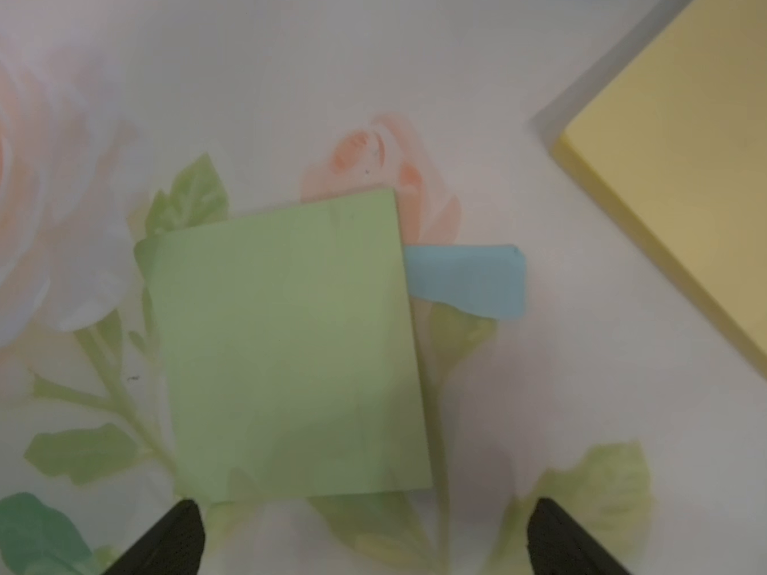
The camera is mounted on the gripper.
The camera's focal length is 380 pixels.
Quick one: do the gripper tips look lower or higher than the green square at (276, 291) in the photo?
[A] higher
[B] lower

[B] lower

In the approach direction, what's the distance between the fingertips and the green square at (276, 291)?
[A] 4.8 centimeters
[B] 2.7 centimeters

[A] 4.8 centimeters

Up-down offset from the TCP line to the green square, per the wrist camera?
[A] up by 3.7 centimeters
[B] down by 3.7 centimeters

[A] up by 3.7 centimeters

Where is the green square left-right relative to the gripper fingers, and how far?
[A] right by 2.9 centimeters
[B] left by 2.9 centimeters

[B] left by 2.9 centimeters

